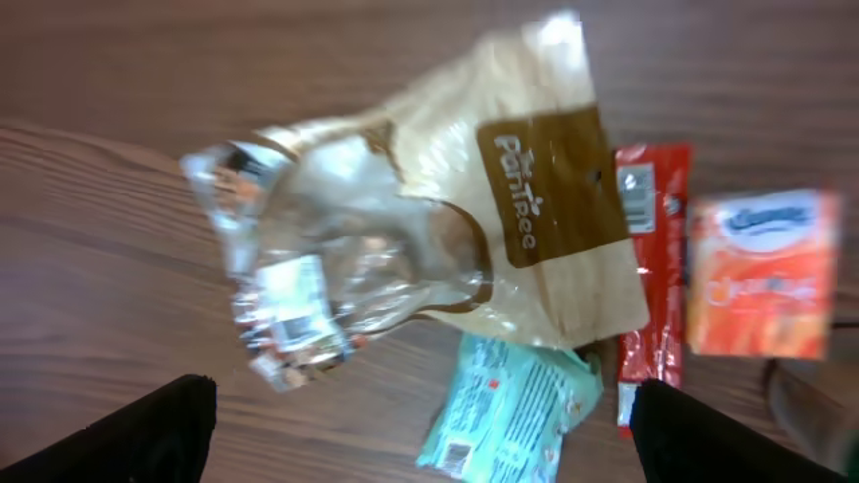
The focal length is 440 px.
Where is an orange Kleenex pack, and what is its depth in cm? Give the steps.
Location: (765, 235)
Opposite edges: (759, 355), (766, 195)
Size in pixels = √((766 - 759)² + (355 - 195)²) = 160 px
True size ≈ 7.3 cm
Depth = focal length × true size / size in pixels = 440 × 7.3 / 160 = 20.1 cm
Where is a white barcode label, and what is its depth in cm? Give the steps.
Location: (636, 183)
Opposite edges: (636, 165), (636, 232)
Size in pixels = 232 - 165 = 67 px
True size ≈ 3.2 cm
Depth = focal length × true size / size in pixels = 440 × 3.2 / 67 = 21.0 cm
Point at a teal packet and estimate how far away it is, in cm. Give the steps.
Location: (526, 389)
Opposite edges: (451, 390), (565, 432)
Size in pixels = √((565 - 451)² + (432 - 390)²) = 121 px
True size ≈ 6.3 cm
Depth = focal length × true size / size in pixels = 440 × 6.3 / 121 = 22.9 cm
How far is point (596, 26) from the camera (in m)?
0.207
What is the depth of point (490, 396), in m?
0.239
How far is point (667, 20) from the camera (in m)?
0.199
